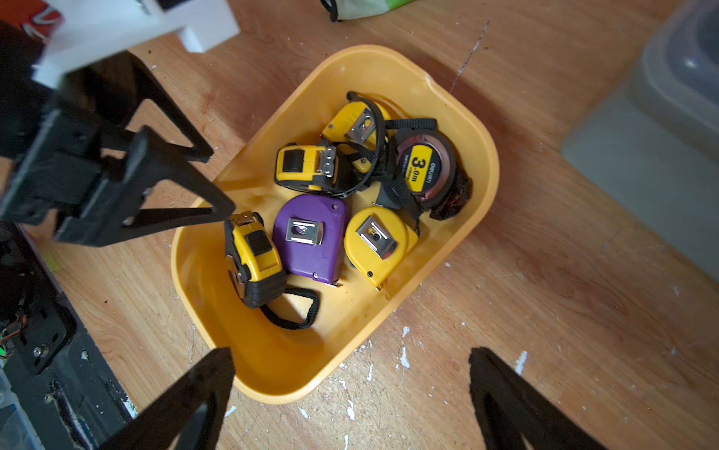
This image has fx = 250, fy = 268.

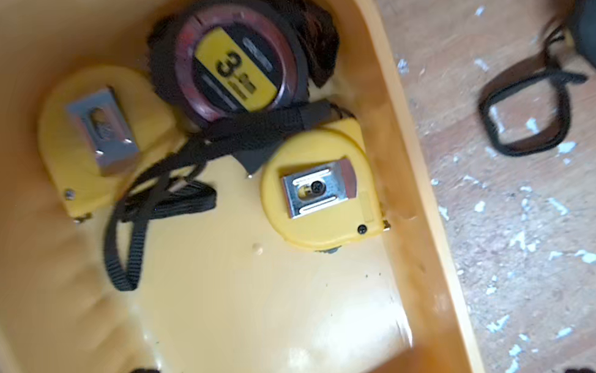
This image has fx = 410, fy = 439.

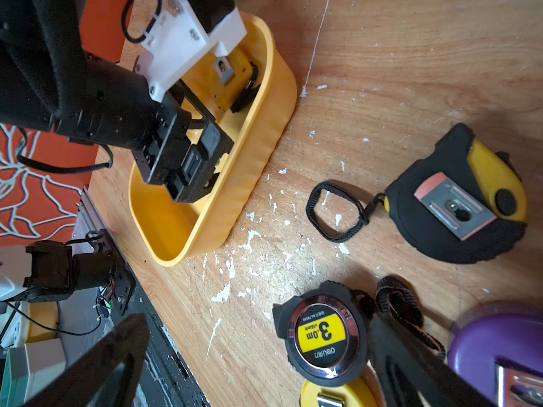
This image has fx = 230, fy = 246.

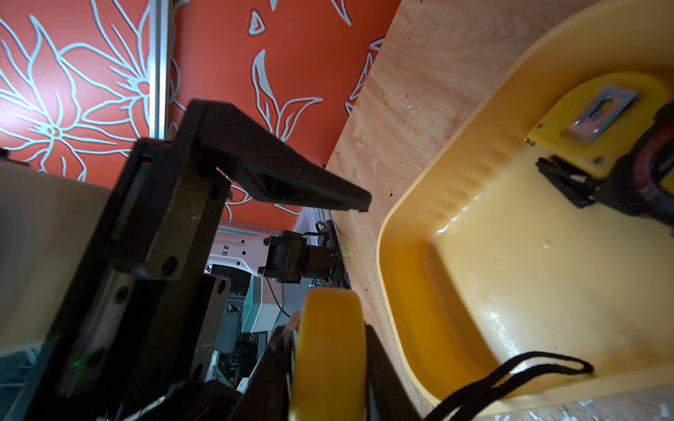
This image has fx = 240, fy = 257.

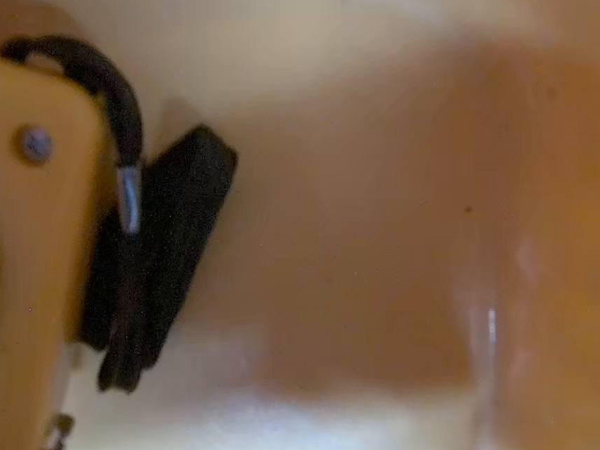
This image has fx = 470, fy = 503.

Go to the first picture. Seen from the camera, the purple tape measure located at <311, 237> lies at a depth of 21.9cm.
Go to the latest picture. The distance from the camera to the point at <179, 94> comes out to 7.8cm.
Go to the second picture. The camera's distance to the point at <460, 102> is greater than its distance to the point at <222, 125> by 3.4cm.
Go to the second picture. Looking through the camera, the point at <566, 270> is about 22.8cm away.
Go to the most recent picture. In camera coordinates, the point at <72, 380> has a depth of 9.4cm.
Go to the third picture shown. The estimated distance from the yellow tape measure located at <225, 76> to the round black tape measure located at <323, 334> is 22.6cm.
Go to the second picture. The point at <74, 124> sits 19.2cm from the camera.
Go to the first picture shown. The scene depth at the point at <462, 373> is 20.9cm.
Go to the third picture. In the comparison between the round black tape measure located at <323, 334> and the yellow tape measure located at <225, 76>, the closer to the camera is the round black tape measure.
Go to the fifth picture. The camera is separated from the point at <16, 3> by 7.2cm.
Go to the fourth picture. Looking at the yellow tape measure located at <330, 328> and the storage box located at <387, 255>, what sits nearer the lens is the yellow tape measure.
